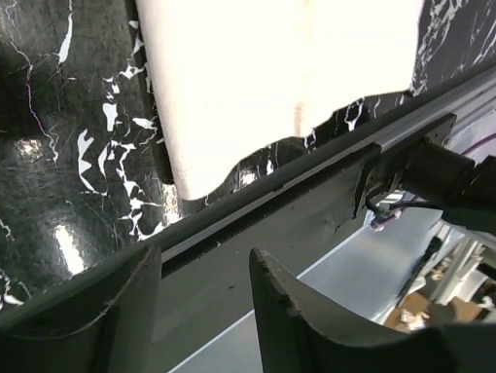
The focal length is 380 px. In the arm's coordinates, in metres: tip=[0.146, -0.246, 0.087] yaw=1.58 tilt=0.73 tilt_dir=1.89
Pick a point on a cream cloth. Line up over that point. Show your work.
Cream cloth: at (259, 52)
Going straight down, the gripper lands at: (107, 170)
Gap right in the picture ≈ 0.091 m
Gap up in the picture ≈ 0.046 m
Picture right, in the arm's axes = (cos(yaw), sin(yaw)) = (cos(1.58), sin(1.58)) = (-0.009, 1.000)
Picture up, in the arm's axes = (-sin(yaw), cos(yaw)) = (-1.000, -0.009)
Move = gap right * picture right + gap up * picture up = 0.091 * (-0.009, 1.000) + 0.046 * (-1.000, -0.009) = (-0.047, 0.091) m
Goal = tip + move = (0.146, -0.246) + (-0.047, 0.091) = (0.099, -0.155) m
Length of the move = sqrt((-0.047)^2 + 0.091^2) = 0.102 m
Lined up before the move (within 0.02 m)? 0.102 >= 0.02, so no
